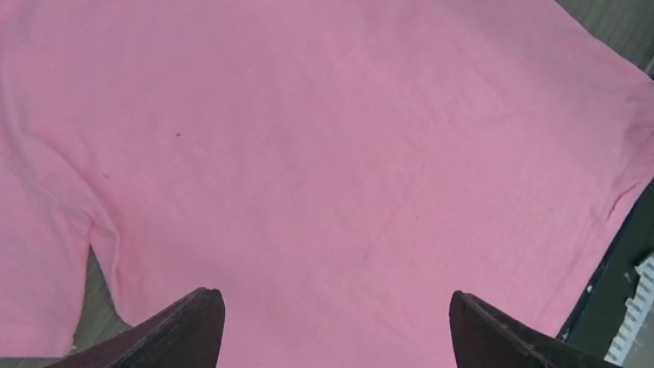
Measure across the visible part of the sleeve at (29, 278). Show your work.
Actual size ≈ 12.5 cm
Edges: (29, 177), (29, 356)
Apparent size = 356 − 177 = 179 px
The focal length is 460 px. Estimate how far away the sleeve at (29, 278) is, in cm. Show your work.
Depth = focal length × actual size / apparent size = 460 × 12.5 / 179 = 32.1 cm
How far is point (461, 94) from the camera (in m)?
0.412
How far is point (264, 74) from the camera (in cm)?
37.0
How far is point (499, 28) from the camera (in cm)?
42.6
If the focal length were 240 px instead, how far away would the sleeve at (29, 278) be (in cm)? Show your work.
Depth = focal length × actual size / apparent size = 240 × 12.5 / 179 = 16.8 cm
